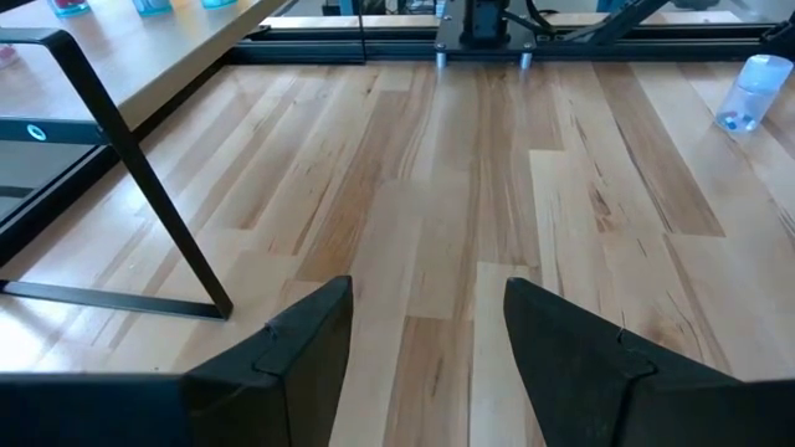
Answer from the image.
- Figure out the distance from the fingertips to the white cap near (765, 70). (in metres) Digits only.
= 0.407
